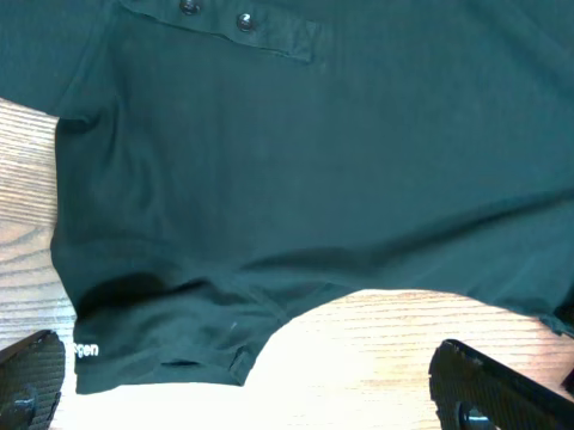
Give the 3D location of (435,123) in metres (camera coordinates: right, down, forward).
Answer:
(0.120, -0.075, 0.329)

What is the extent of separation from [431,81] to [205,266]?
23.0 cm

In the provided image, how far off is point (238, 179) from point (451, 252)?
20.6cm

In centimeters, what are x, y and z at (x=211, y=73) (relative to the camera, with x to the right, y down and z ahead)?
(-5.2, -9.7, 26.2)

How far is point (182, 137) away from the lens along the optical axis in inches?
10.47

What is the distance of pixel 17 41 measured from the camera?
0.220 meters

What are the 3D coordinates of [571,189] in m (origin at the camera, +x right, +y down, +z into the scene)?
(0.270, -0.025, 0.395)

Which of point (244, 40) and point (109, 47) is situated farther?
point (244, 40)

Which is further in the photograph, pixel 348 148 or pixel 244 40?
pixel 348 148

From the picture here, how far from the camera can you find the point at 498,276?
1.281ft

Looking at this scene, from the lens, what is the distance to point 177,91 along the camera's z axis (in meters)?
0.258

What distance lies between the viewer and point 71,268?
0.261 metres

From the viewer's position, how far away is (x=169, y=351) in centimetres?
29.5

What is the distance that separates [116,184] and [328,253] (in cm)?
17.4

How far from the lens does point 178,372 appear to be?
30.9cm

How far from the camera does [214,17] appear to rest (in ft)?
0.833

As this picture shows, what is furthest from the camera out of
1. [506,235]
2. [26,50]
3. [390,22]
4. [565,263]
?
[565,263]

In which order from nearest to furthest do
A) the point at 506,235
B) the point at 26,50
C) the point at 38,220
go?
the point at 26,50 → the point at 38,220 → the point at 506,235

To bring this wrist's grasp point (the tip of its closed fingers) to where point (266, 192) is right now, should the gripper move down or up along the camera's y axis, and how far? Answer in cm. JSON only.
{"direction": "up", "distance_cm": 5.1}

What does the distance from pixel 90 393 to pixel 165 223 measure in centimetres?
14.1

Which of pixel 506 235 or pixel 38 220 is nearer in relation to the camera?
pixel 38 220

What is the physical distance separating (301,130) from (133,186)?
0.425 ft

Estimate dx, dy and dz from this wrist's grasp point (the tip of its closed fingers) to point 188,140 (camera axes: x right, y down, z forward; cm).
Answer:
(-6.0, -8.6, 17.3)

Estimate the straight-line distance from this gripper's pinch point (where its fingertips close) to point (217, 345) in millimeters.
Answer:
236

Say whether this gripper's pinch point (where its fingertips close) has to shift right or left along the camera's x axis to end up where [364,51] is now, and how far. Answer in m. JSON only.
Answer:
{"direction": "right", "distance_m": 0.066}

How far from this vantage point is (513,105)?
0.350 m

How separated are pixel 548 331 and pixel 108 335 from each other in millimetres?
448
